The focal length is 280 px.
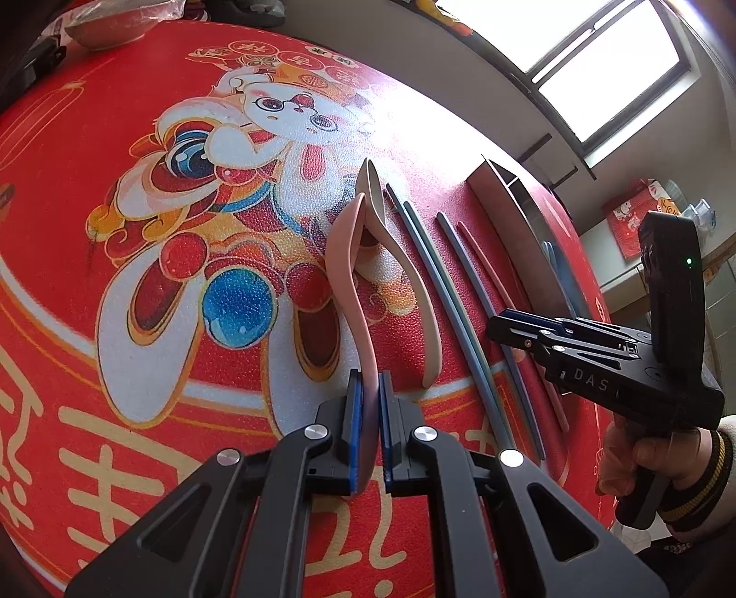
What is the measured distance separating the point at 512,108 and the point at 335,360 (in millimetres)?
1464

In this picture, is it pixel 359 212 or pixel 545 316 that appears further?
pixel 545 316

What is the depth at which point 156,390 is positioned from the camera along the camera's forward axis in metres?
0.09

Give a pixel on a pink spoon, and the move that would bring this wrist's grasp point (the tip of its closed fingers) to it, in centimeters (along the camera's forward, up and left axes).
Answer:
(342, 257), offset (-0.3, 5.7, 1.0)

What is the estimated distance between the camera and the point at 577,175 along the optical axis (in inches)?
49.04

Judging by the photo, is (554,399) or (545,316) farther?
(545,316)

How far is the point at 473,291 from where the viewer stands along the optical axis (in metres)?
0.21

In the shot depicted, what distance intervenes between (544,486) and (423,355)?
109 mm

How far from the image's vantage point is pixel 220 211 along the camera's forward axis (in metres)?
0.13

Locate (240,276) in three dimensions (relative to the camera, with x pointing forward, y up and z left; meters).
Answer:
(0.123, 0.014, 0.058)

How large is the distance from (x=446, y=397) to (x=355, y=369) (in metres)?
0.07

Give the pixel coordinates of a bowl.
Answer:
(110,27)

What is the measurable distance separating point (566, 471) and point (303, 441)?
268mm

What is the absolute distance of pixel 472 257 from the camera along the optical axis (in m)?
0.23

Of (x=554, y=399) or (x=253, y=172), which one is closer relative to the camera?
(x=253, y=172)

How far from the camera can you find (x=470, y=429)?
0.495 feet

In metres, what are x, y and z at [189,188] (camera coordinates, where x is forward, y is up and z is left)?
(0.126, 0.066, 0.098)

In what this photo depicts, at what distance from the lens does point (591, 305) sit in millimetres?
413

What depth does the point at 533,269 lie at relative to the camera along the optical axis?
0.806 ft
